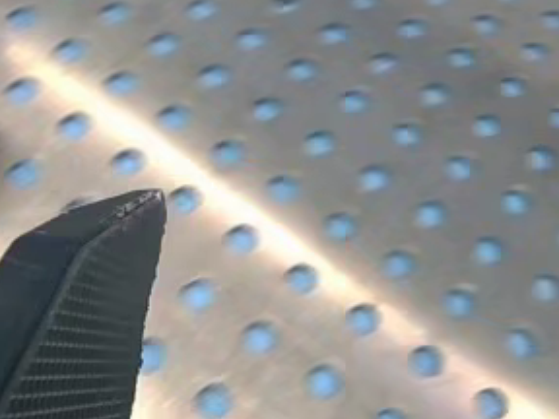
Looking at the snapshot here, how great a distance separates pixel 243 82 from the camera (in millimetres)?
201

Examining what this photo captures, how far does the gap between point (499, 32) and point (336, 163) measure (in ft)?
0.25

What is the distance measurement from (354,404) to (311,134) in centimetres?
6.8

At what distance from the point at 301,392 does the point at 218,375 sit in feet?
0.06

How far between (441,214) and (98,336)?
0.417 ft

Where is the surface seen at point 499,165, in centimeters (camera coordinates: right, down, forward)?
(6.0, -1.2, 20.4)

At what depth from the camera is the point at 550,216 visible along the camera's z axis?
19.9 centimetres

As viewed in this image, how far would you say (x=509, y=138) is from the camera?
0.21 meters

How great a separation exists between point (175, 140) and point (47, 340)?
0.403ft

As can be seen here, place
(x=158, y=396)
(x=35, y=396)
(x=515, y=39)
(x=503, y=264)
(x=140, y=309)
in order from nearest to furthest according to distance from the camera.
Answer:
1. (x=35, y=396)
2. (x=140, y=309)
3. (x=158, y=396)
4. (x=503, y=264)
5. (x=515, y=39)

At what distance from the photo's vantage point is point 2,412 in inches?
2.53

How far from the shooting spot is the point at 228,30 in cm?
20.8

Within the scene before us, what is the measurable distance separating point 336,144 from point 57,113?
0.07 m

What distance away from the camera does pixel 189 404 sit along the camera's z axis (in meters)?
0.16

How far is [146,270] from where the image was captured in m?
0.10

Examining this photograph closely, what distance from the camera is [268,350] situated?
17.0 centimetres

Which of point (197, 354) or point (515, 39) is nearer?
point (197, 354)

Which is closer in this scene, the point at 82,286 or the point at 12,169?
the point at 82,286

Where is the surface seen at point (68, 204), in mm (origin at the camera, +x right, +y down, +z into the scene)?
(-47, -2, 177)

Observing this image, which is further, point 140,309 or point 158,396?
point 158,396

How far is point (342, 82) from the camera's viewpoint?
20.7cm

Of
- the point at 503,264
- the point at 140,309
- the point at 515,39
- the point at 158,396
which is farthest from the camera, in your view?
the point at 515,39

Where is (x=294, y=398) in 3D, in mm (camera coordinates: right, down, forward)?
(3, 39, 166)
